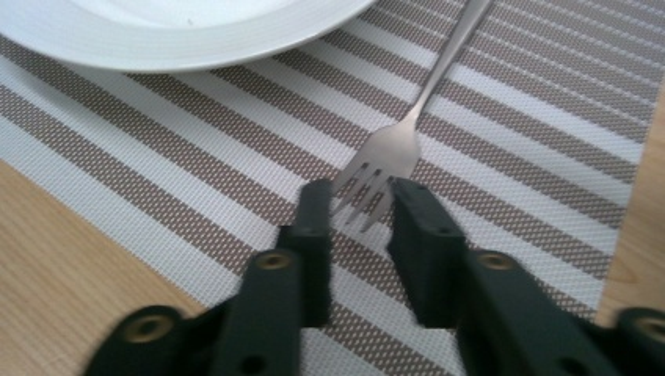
Query: Distance of the fork tines near [369, 188] from the lens? A rough figure will do.
Result: 5 inches
Query: I'm checking: point [460, 129] further than 10 inches from the camera? Answer yes or no.
Result: no
Query: Camera-to-point [491, 79] range? A rough figure will do.
Result: 6 inches
